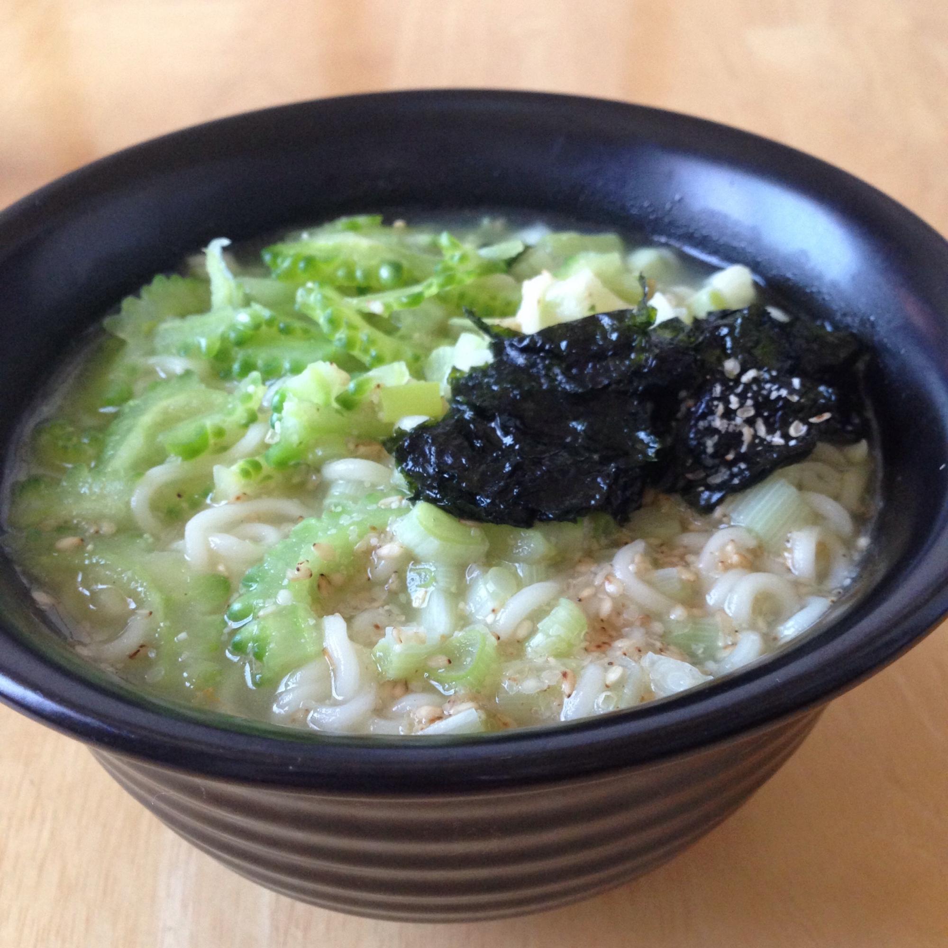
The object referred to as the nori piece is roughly 3 inches long.
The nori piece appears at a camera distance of 10 inches.
